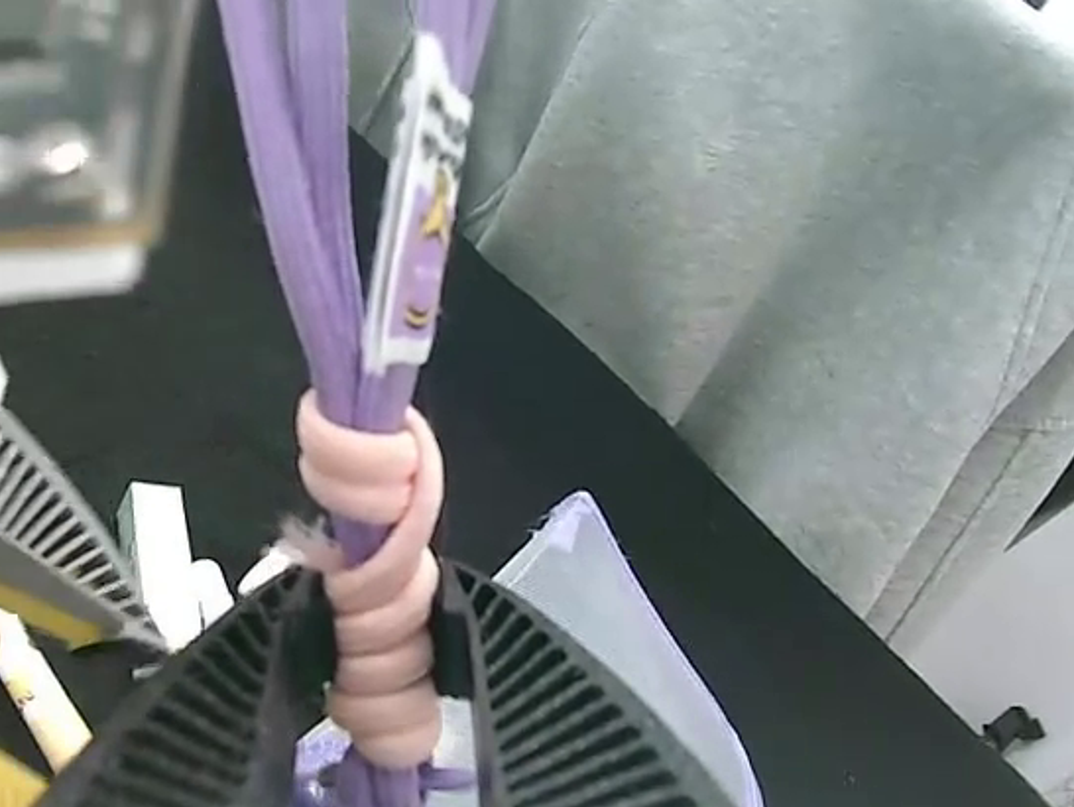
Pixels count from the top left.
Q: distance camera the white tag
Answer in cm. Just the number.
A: 10.2
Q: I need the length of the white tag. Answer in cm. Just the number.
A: 3.4
